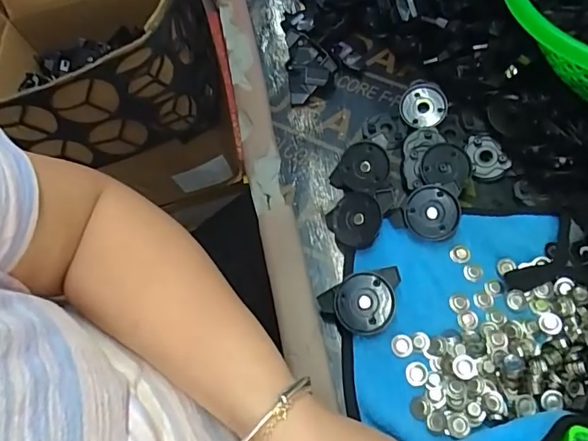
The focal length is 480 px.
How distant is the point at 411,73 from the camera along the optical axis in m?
0.451

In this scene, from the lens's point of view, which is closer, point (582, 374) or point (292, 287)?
point (582, 374)

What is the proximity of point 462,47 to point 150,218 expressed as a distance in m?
0.307

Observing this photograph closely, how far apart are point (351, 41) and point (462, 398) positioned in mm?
354

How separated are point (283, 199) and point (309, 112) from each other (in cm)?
10.2

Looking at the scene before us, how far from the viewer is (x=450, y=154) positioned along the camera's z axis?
385 millimetres

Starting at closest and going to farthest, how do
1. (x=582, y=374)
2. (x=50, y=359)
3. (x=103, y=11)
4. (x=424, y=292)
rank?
(x=50, y=359) < (x=582, y=374) < (x=424, y=292) < (x=103, y=11)

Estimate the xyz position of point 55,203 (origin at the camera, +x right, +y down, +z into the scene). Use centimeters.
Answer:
(-15.2, -1.2, 32.6)

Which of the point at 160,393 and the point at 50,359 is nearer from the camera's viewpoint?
the point at 50,359

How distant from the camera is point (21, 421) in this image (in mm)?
228

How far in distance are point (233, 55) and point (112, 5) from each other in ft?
1.427

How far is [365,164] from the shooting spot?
39.9 cm

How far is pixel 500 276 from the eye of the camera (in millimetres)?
353

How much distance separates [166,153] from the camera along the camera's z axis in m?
0.650

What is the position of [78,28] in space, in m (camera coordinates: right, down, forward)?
(-0.369, -0.334, 0.836)

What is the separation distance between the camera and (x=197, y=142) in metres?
0.659

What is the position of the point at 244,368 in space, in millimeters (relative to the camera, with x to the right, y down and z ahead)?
(-27, 83, 287)

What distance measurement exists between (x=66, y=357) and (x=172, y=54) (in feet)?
1.269

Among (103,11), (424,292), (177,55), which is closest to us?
(424,292)

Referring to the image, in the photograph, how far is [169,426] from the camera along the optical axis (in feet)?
1.005

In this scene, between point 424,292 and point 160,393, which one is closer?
point 160,393

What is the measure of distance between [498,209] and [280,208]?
183 millimetres

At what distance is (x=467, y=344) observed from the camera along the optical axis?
33.4 cm
